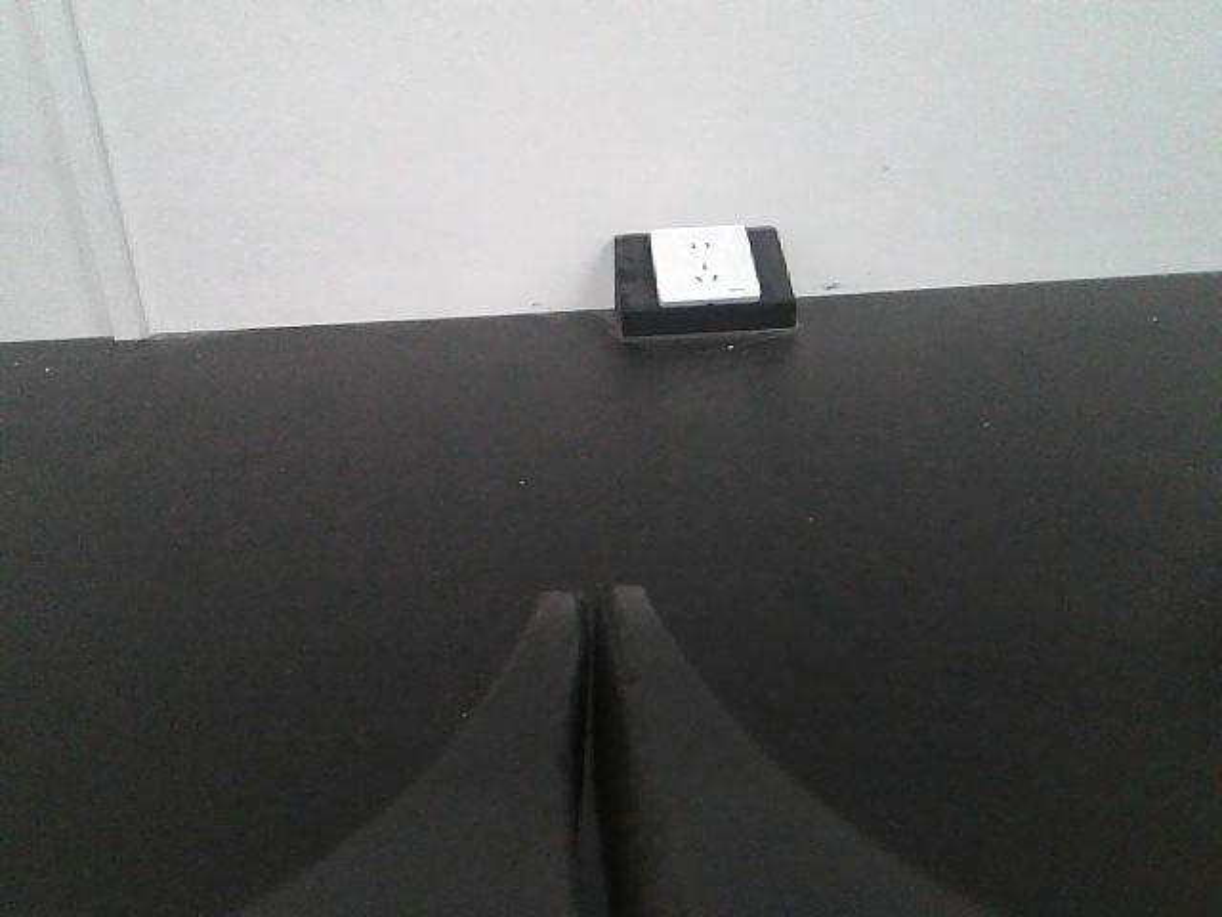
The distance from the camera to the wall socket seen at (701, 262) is 80.9 centimeters.
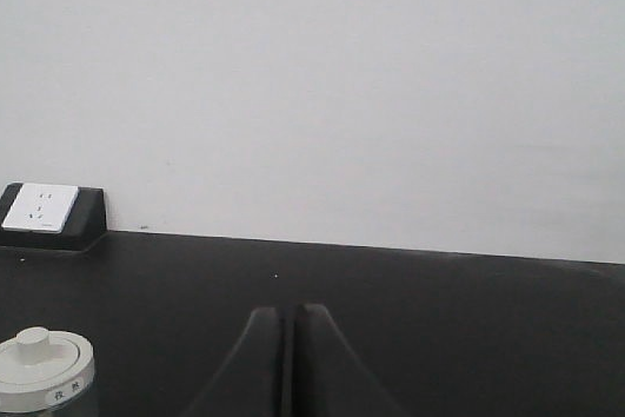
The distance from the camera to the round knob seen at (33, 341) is 41.4 centimeters.
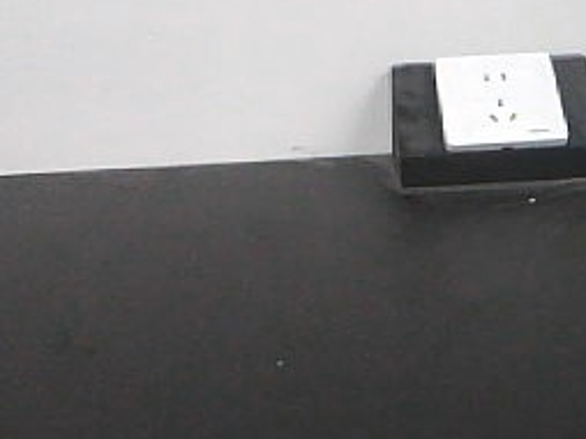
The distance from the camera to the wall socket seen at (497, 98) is 80.8 centimeters.
